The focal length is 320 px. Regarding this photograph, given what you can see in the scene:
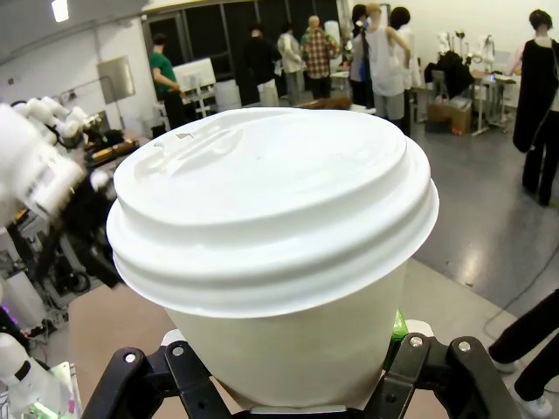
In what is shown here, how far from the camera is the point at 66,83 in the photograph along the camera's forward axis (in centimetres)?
444.3

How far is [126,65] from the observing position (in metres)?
4.936

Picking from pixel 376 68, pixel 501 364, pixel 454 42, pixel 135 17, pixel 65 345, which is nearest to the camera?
pixel 501 364

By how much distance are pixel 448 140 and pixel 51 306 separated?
4592mm

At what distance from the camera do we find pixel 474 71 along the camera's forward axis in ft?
11.781

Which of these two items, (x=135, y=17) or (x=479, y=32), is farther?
(x=135, y=17)

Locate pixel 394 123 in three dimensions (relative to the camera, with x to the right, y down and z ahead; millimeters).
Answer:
(1159, -944, 2995)

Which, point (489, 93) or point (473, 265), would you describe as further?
point (489, 93)

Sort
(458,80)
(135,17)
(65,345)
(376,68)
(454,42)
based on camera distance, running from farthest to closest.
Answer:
(135,17) → (454,42) → (458,80) → (376,68) → (65,345)

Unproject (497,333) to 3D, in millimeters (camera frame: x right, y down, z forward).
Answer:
(1123, 602, 1293)

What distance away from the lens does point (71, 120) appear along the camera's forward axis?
1684mm

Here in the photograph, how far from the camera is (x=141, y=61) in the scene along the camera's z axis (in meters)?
5.071

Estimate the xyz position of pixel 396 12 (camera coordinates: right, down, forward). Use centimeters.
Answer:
(123.6, -215.6, 271.4)

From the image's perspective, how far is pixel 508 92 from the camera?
3.888 metres

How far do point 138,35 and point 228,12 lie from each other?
1.832 meters

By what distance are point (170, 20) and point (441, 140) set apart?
512.1 cm

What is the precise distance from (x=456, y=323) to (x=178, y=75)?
4.697 metres

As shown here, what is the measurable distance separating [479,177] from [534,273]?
1.412 metres

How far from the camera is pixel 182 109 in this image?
410.3cm

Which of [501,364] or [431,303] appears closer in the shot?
[501,364]

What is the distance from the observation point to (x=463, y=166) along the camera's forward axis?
296.6 centimetres

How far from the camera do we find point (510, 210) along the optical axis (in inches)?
85.85

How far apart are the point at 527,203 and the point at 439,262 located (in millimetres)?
1276
